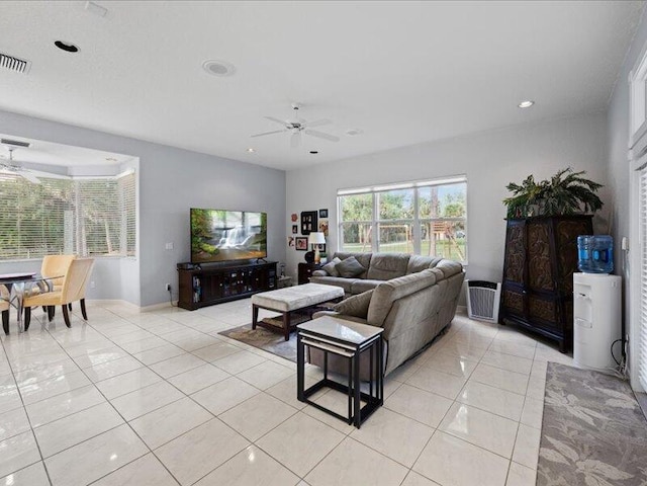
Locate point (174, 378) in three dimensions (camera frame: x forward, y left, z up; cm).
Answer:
(281, 139, -126)

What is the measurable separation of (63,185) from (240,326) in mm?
4699

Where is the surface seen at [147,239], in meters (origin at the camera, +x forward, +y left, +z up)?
(5.14, 3.00, 0.06)

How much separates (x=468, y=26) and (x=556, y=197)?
228 cm

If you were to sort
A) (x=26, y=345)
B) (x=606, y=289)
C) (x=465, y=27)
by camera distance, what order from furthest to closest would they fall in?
(x=26, y=345) → (x=606, y=289) → (x=465, y=27)

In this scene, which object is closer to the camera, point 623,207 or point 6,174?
point 623,207

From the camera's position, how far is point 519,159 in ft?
14.6

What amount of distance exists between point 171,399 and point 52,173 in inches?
222

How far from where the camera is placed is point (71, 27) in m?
2.26

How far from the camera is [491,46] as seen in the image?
2.53 meters

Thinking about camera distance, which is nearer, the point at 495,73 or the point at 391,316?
the point at 391,316

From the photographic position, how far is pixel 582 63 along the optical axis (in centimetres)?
280

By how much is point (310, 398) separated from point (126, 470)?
49.8 inches

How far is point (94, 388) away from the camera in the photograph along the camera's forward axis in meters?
2.65

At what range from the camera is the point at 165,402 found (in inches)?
95.3

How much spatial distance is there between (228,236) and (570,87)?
218 inches

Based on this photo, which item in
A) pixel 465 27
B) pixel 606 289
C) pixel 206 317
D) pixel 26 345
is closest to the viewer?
pixel 465 27

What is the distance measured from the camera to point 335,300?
4.64 m

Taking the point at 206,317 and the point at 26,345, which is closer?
the point at 26,345

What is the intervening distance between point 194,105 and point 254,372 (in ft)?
10.3

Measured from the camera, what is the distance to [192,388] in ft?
8.65

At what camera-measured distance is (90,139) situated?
4.52 m

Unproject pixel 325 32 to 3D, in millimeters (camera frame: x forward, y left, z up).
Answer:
(2348, -12, 1633)
